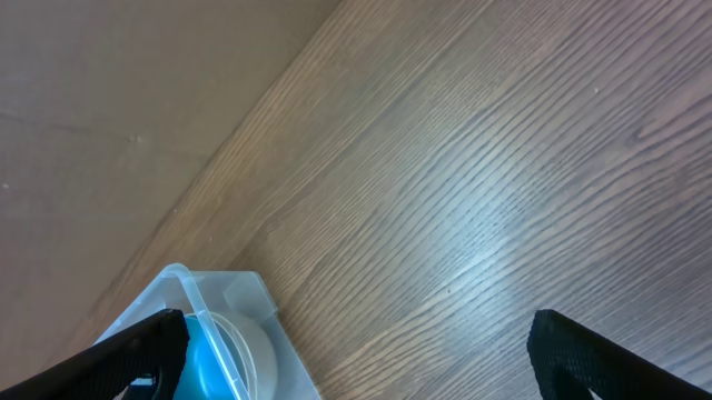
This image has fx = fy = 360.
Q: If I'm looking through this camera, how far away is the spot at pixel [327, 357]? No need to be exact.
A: That's 47 cm.
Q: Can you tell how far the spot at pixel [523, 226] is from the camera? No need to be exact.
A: Approximately 37 cm.
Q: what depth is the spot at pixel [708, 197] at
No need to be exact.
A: Looks like 31 cm.
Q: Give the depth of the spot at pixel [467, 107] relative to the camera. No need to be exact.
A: Looks like 41 cm.
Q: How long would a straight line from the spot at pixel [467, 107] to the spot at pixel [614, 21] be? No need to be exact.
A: approx 15 cm
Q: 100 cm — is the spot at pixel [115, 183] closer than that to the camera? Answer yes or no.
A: Yes.
